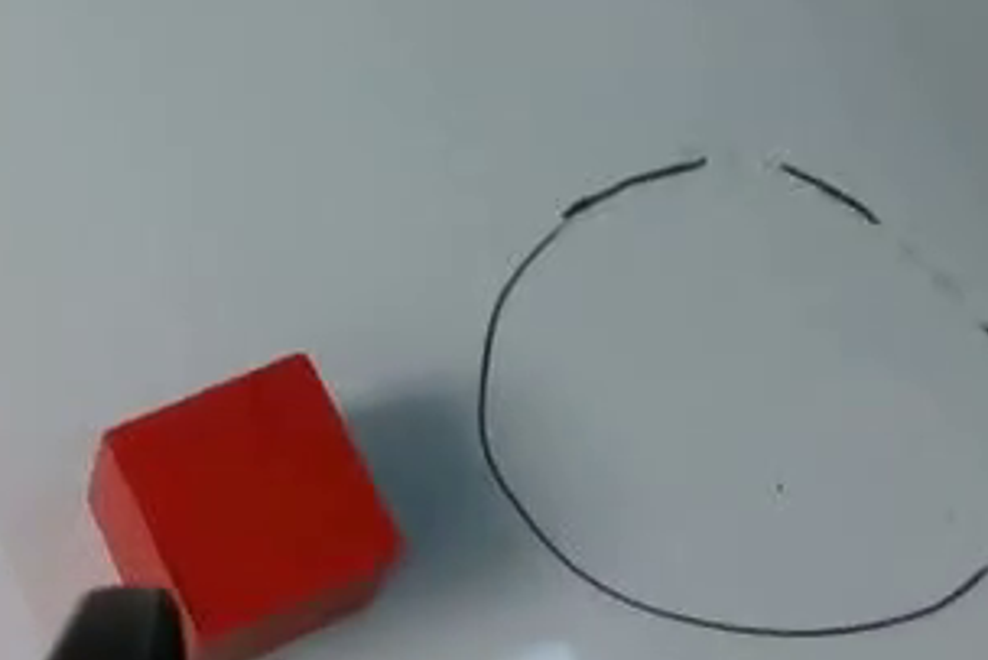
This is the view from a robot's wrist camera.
Prompt: I'd like to know the width of the drawn circle located at (758, 421). (in metres) Digits only.
Response: 0.129

Prompt: The hand-drawn black circle located at (671, 170) is how far from the camera, in metres? Digits only.
Response: 0.518

Prompt: To pick up the red cube located at (238, 502), how wide is it across, in metres? Digits only.
Response: 0.058

Prompt: Farther one, the red cube located at (238, 502) or the drawn circle located at (758, 421)?
Response: drawn circle

Prompt: What's the distance between the hand-drawn black circle located at (671, 170) and the drawn circle located at (758, 421), in metres? Digits only.
Response: 0.070

